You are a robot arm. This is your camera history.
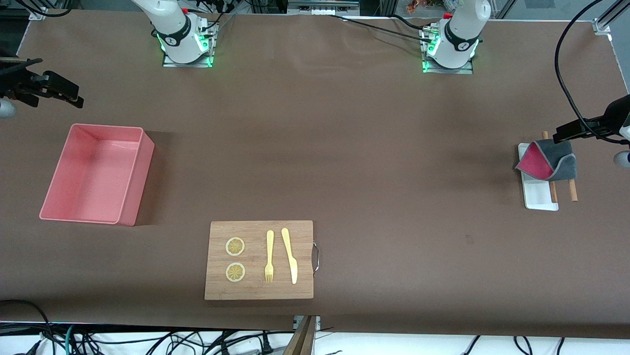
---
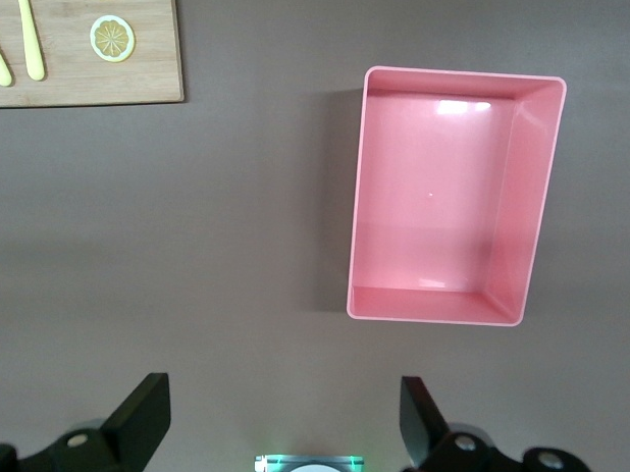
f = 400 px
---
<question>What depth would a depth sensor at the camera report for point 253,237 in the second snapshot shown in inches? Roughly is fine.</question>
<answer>24 inches</answer>
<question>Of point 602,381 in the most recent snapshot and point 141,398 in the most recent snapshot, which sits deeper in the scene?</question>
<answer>Point 602,381 in the most recent snapshot</answer>
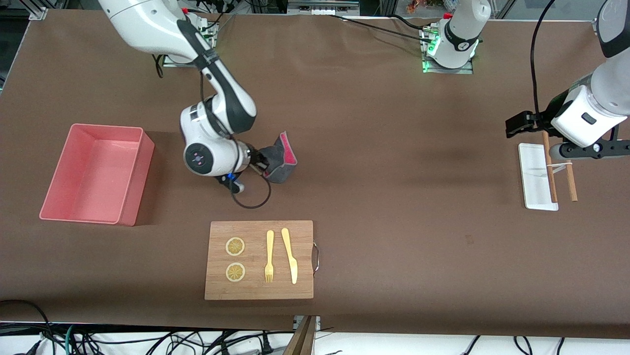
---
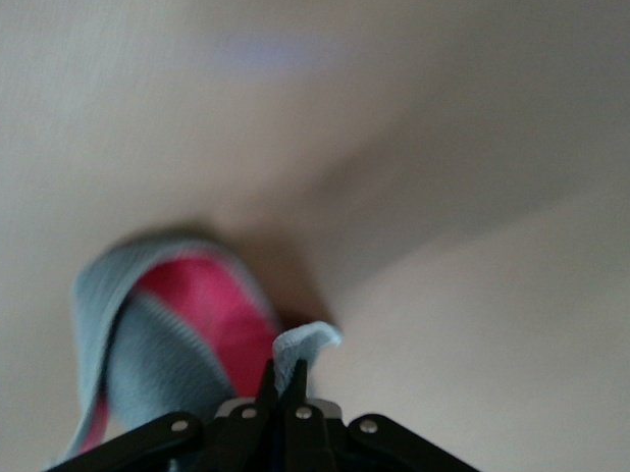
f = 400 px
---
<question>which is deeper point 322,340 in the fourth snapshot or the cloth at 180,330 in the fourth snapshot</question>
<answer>Point 322,340 in the fourth snapshot</answer>
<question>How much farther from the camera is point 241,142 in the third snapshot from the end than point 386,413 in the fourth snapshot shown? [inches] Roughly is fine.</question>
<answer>12 inches</answer>
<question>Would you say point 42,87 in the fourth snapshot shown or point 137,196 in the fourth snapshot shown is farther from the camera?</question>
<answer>Point 137,196 in the fourth snapshot shown</answer>
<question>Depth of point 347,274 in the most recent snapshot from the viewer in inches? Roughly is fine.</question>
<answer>8 inches</answer>
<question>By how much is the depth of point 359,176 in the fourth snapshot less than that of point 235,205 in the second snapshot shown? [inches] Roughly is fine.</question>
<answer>17 inches</answer>
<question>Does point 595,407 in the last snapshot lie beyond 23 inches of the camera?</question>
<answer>Nope</answer>
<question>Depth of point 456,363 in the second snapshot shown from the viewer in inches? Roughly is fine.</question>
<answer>26 inches</answer>
